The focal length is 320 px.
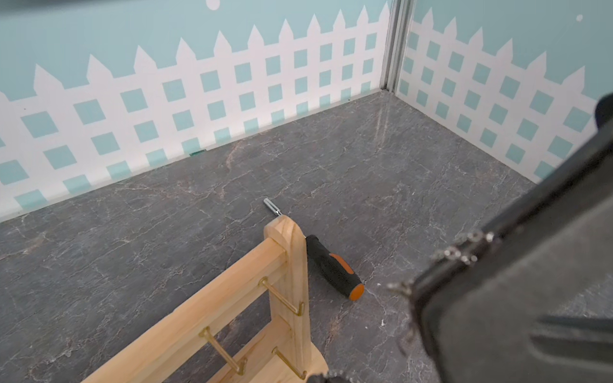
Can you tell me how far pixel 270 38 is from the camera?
0.596 metres

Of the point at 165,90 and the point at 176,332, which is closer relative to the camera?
the point at 176,332

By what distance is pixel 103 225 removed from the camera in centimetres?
45.4

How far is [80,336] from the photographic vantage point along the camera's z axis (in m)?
0.342

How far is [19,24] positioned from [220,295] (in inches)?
17.29

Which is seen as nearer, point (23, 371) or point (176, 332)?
point (176, 332)

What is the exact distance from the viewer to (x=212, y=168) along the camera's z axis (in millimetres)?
544

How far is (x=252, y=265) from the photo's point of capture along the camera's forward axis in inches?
7.36

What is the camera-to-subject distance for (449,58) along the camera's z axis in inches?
26.09

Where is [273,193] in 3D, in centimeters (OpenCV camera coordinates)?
(-5.0, 0.4, 50.3)

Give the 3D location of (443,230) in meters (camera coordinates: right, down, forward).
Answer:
(0.198, 0.053, 0.446)

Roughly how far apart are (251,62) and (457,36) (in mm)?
401

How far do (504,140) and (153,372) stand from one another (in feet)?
2.215

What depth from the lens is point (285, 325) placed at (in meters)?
0.249

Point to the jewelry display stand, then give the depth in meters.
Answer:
[210, 305], 0.170 meters

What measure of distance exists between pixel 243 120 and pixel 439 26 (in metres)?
0.434

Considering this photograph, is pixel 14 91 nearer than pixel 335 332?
No

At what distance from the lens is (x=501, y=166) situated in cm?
55.4

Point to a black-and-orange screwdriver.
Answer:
[332,265]
